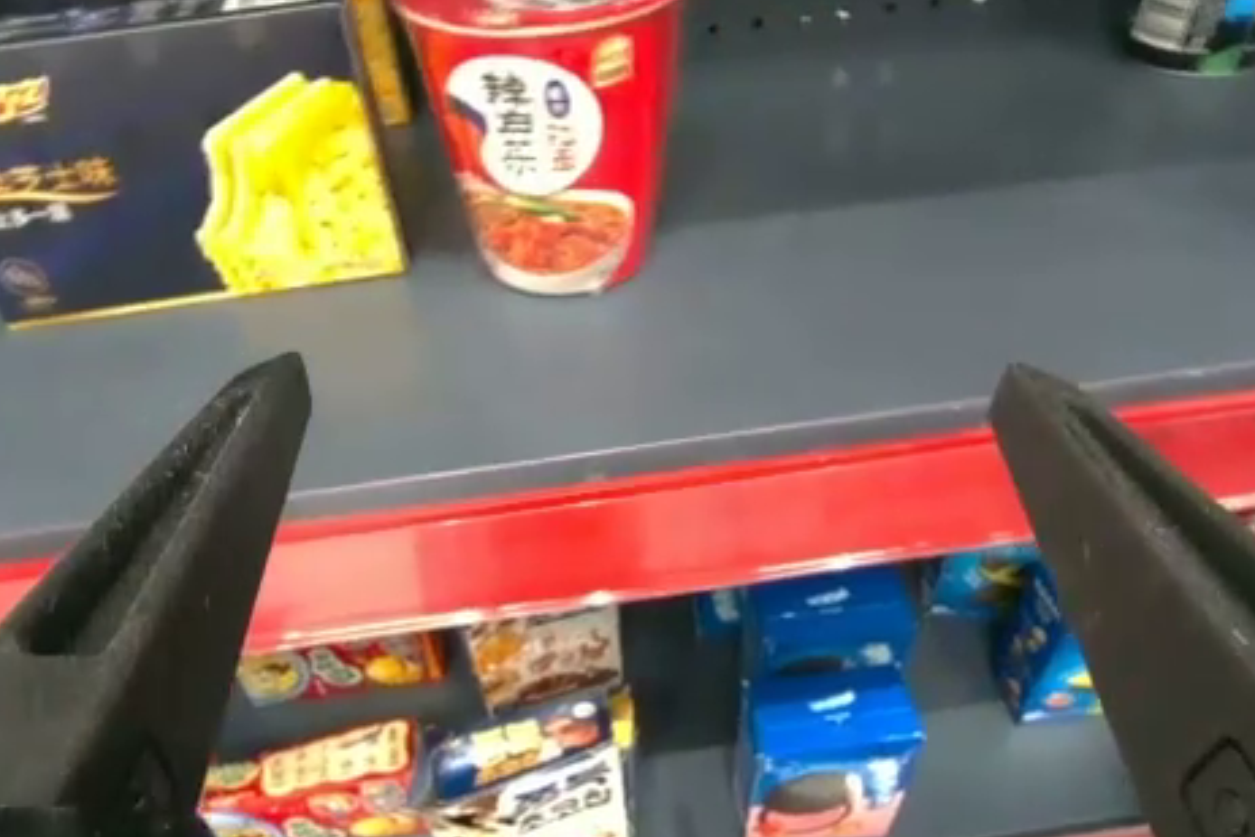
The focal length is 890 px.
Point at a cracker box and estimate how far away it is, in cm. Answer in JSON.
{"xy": [136, 142], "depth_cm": 30.5}
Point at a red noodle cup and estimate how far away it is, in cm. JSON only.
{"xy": [540, 36], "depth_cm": 25.9}
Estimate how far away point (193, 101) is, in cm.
29.8
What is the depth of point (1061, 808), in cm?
58.4
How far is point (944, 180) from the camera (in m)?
0.364
